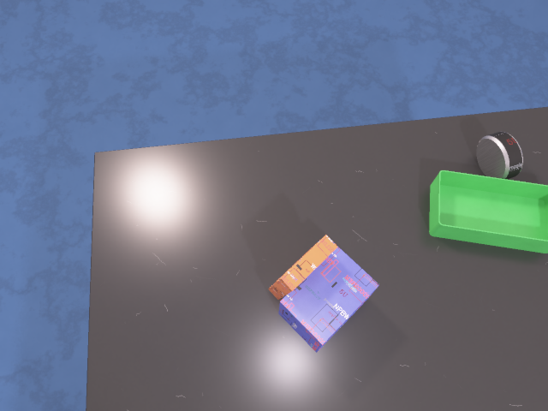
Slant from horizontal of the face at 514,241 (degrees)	90
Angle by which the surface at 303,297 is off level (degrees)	0
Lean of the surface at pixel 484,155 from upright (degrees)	0
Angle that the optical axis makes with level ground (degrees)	65
